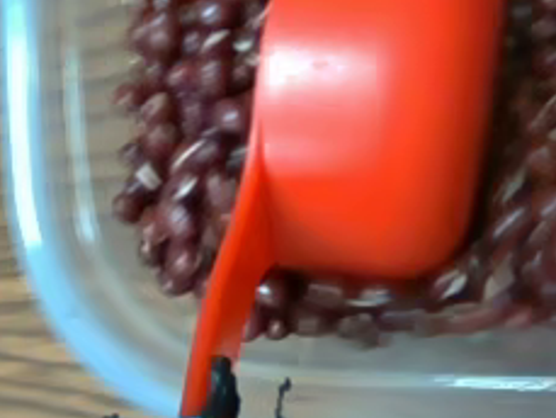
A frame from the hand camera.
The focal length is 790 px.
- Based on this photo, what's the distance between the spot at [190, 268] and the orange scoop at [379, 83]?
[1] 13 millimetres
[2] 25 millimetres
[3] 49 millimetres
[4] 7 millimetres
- [3] 49 millimetres
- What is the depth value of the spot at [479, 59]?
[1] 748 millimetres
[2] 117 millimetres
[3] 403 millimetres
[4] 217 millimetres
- [2] 117 millimetres
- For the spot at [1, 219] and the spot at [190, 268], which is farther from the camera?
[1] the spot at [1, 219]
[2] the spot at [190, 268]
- [1] the spot at [1, 219]
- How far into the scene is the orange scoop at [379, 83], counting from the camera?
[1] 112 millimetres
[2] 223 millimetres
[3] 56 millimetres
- [1] 112 millimetres
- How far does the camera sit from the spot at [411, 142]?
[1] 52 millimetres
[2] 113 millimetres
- [2] 113 millimetres
